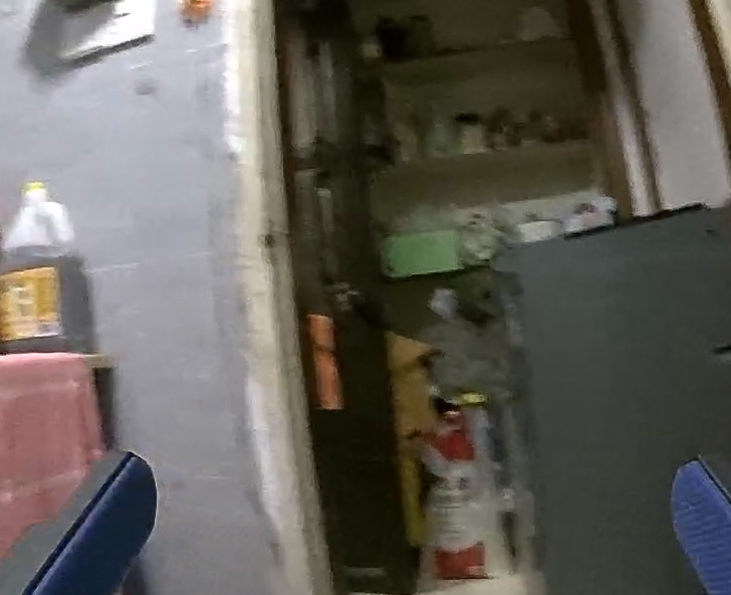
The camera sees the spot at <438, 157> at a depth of 2.026 m.
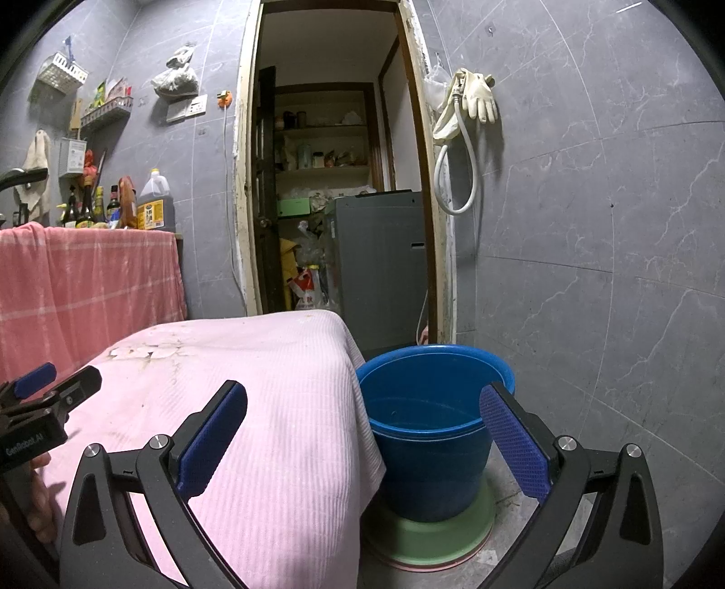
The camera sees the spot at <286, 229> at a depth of 1.876 m.
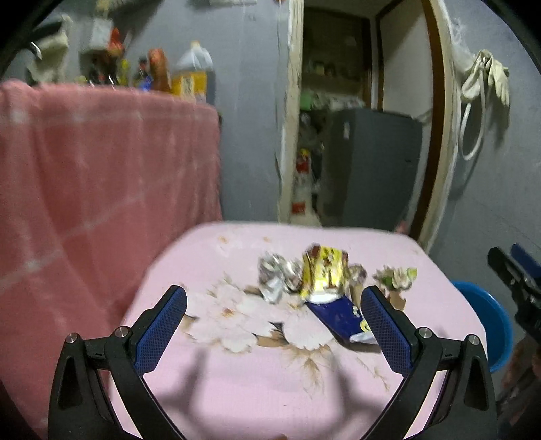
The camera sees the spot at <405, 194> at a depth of 1.086 m.
